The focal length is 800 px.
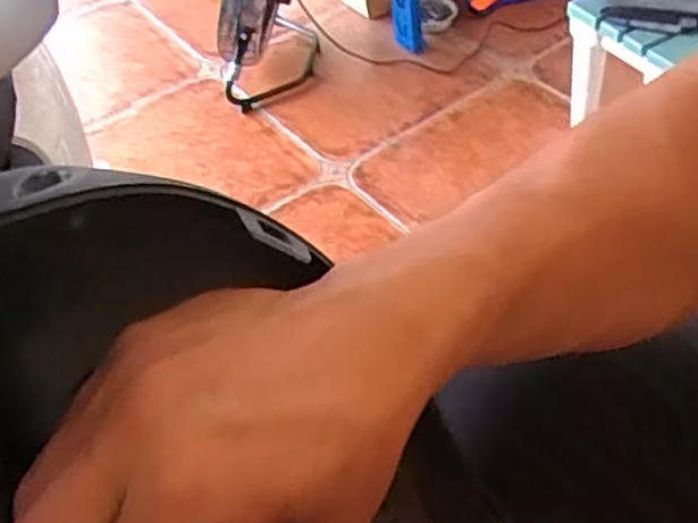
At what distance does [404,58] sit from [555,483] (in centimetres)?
150.8

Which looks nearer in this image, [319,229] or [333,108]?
[319,229]

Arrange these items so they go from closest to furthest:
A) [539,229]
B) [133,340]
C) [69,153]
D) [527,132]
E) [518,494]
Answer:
[133,340]
[539,229]
[518,494]
[69,153]
[527,132]

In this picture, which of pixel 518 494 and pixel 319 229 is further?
pixel 319 229

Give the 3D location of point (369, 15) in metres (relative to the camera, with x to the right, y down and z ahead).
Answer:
(0.050, -0.591, 1.887)

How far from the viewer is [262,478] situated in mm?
201

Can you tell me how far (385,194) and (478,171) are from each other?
0.186 m

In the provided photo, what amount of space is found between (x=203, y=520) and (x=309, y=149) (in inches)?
57.68

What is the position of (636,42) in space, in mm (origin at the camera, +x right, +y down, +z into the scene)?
(477, -363, 1293)

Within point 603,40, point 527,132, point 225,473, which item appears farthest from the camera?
point 527,132

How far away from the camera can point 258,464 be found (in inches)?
7.92

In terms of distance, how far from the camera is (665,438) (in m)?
0.409

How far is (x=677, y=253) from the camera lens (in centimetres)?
30.0

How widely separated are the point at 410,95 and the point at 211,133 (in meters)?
0.440

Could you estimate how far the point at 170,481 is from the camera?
0.196 meters

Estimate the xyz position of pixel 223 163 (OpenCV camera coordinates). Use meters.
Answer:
(-0.245, -0.192, 1.565)

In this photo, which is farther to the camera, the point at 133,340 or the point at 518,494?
the point at 518,494

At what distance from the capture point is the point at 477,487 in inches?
15.74

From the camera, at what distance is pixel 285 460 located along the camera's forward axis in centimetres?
20.4

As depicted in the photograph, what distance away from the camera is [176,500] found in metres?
0.194

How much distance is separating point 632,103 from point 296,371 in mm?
187

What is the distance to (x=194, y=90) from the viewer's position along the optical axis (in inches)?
69.75

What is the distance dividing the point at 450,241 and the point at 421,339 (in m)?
0.043
